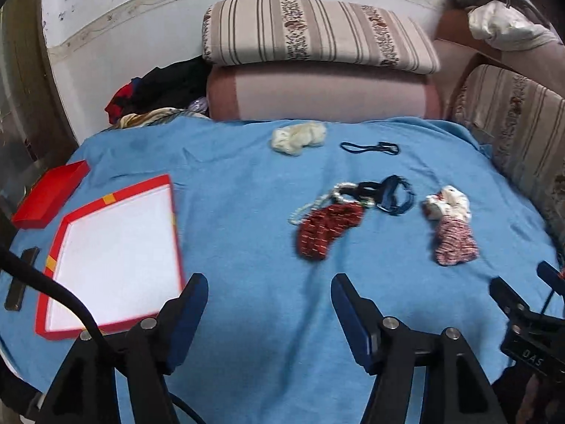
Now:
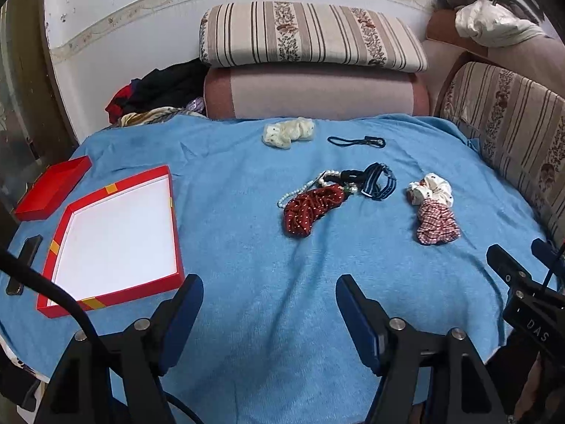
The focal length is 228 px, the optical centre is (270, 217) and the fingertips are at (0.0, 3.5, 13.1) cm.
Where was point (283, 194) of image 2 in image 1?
[295, 209]
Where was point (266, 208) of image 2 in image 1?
[276, 224]
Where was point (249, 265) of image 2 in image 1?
[261, 291]
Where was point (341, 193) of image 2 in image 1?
[360, 212]
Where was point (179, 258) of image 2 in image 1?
[183, 280]
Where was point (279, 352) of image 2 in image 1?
[295, 383]
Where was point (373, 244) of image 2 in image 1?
[391, 265]
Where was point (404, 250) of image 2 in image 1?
[422, 272]
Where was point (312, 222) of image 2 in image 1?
[329, 245]
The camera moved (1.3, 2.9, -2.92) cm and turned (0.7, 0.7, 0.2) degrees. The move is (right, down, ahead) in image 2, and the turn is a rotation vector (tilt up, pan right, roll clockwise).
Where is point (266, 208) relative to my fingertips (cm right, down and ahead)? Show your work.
Match in image 1: (276, 224)
Lens distortion: small
Without the rotation = (276, 224) rotated by (-0.7, -0.7, -0.2) degrees = (273, 227)
Parallax in y = 227 - 208 = 19 px
Pixels from centre = 227 - 217 = 10 px
Depth = (focal length * move down - pixels from centre * move ahead) / parallax = (228 * 2.9 - 10 * (-2.92)) / 19 = (661.2 - (-29.2)) / 19 = 690.4 / 19 = 36.3 cm
Right of the camera = (x - centre x) * depth / focal length = (266 - 270) * 36.3 / 228 = -0.6 cm
Down from the camera = (y - centre y) * depth / focal length = (208 - 217) * 36.3 / 228 = -1.4 cm
Offset = (right, down, depth) - fingertips = (-0.6, -1.4, 36.3) - (0.0, 3.5, 13.1) = (-0.6, -4.9, 23.2) cm
Between the fingers? no
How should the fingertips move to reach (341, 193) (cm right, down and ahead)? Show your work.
Match in image 1: (360, 212)
Lens distortion: small
Without the rotation = (360, 212) rotated by (-0.7, -0.7, -0.2) degrees = (357, 214)
Parallax in y = 214 - 193 = 21 px
Pixels from centre = 214 - 217 = -3 px
Depth = (focal length * move down - pixels from centre * move ahead) / parallax = (228 * 2.9 - (-3) * (-2.92)) / 21 = (661.2 - 8.76) / 21 = 652.44 / 21 = 31.1 cm
Right of the camera ≈ 10.1 cm
Down from the camera ≈ -3.5 cm
Offset = (right, down, depth) - fingertips = (10.1, -3.5, 31.1) - (0.0, 3.5, 13.1) = (10.1, -7.0, 18.0) cm
Between the fingers? no
